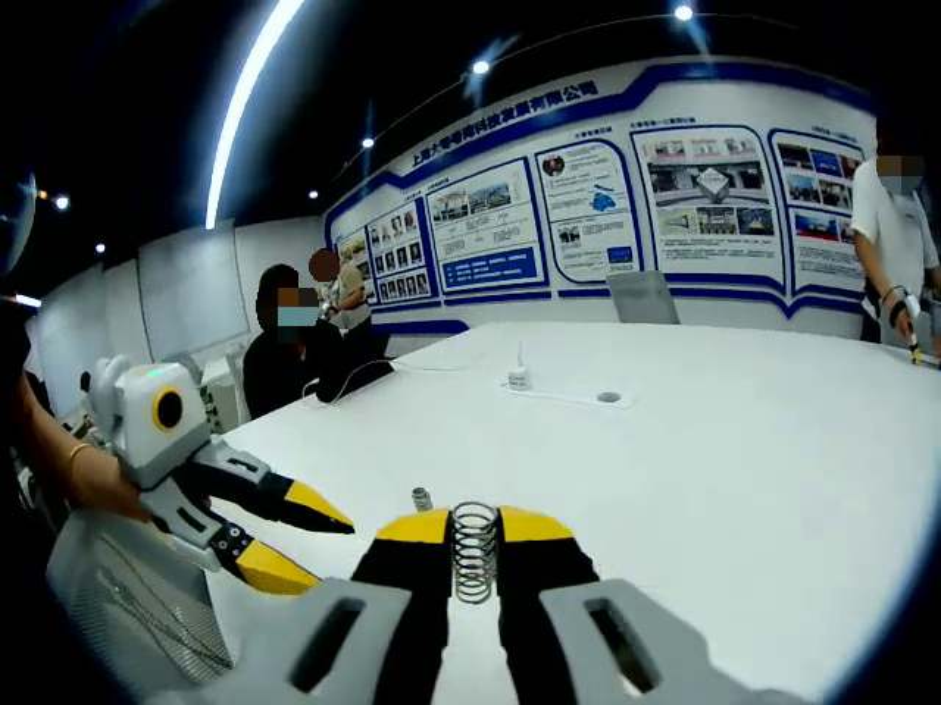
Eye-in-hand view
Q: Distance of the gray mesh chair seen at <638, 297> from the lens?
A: 1310 millimetres
